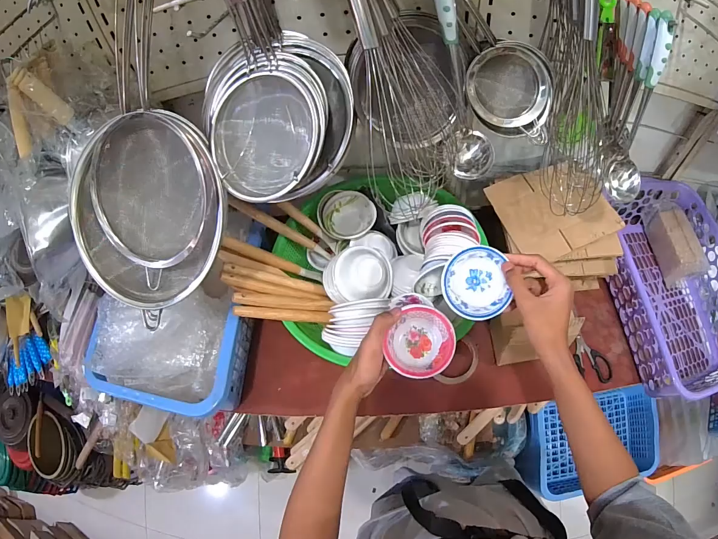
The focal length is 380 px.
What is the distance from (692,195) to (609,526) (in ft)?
2.492

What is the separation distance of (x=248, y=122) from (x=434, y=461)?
891 millimetres

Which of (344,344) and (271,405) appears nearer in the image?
(344,344)

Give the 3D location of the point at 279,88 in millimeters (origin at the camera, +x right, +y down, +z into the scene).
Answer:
(-80, -174, 326)

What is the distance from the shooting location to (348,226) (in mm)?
685

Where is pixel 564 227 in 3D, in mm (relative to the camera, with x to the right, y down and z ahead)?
(324, -68, 526)

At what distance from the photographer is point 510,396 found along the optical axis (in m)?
0.573

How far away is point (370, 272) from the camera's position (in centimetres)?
53.6

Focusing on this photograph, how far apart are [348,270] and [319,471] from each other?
273 millimetres

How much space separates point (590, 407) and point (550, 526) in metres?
0.181

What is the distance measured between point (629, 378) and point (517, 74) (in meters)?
0.579

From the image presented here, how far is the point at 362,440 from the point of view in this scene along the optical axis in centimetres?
99.4

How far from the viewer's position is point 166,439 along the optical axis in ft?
2.853

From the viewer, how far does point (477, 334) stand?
0.641 m

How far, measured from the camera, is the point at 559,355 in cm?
36.9

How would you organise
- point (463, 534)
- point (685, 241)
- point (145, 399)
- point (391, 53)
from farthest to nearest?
point (685, 241), point (145, 399), point (391, 53), point (463, 534)

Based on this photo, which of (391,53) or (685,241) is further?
(685,241)

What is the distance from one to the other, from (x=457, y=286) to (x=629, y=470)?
0.328 meters

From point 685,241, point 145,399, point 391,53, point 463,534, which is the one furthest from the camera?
point 685,241

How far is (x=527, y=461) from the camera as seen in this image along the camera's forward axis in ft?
2.853

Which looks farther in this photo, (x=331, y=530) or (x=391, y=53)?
(x=391, y=53)

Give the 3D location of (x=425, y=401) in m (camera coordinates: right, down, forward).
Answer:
(0.109, 0.222, 0.596)

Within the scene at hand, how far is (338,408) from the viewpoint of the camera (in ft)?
1.364
